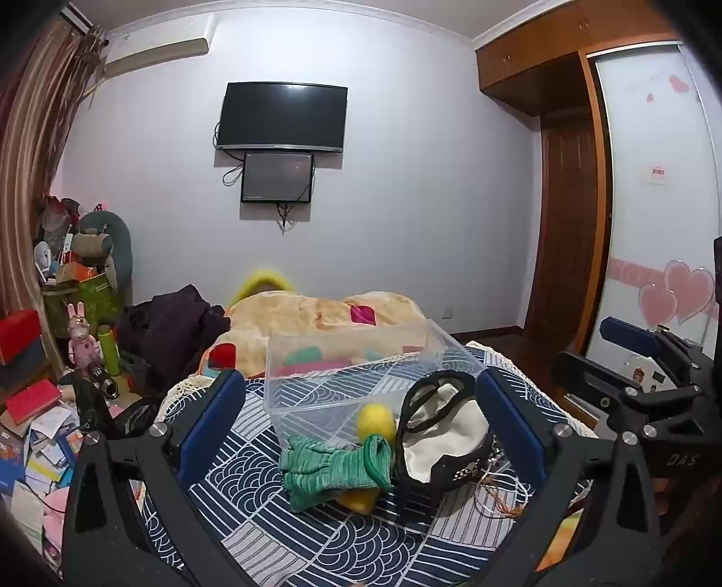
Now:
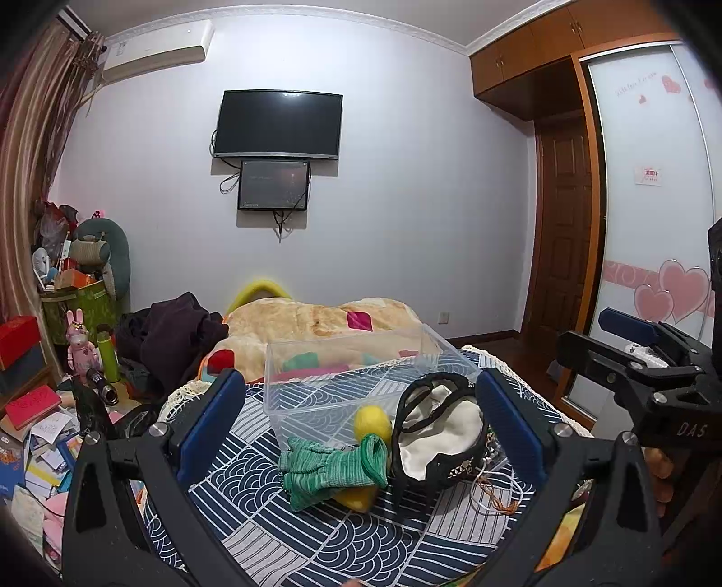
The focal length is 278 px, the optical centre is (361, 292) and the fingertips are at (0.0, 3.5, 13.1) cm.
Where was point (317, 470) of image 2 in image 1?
[318, 471]
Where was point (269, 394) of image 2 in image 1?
[270, 390]
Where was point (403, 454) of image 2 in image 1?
[407, 455]
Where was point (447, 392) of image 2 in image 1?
[454, 391]
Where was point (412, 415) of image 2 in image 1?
[417, 414]
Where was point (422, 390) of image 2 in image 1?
[427, 388]
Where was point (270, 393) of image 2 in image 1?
[271, 388]
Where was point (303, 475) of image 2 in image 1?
[304, 475]
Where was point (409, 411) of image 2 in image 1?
[414, 410]
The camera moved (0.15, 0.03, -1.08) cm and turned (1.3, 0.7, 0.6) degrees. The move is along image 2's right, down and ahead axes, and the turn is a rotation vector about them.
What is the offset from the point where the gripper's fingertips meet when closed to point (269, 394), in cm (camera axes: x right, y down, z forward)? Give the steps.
In image 1: (270, 390)
Lens distortion: small
Corrected for the turn = (270, 390) rotated by (-1.3, -0.7, -0.6) degrees = (267, 399)
Disparity in y = 399 - 394 = 5 px, too small to triangulate
Depth by eye ≈ 28.3 cm
Right of the camera ≈ -10.3 cm
Down from the camera ≈ 11.4 cm
From the fingertips = (right, down, depth) - fingertips = (-10.3, 11.4, 28.3) - (0.0, 3.5, 13.1) = (-10.3, 7.9, 15.2) cm
Between the fingers? no
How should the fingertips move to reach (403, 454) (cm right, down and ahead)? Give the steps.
In image 1: (407, 455)
Lens distortion: too large to triangulate
Depth by eye ≈ 23.0 cm
Right of the camera ≈ 4.0 cm
Down from the camera ≈ 15.4 cm
From the fingertips = (right, down, depth) - fingertips = (4.0, 15.4, 23.0) - (0.0, 3.5, 13.1) = (4.0, 11.9, 9.9) cm
Between the fingers? no
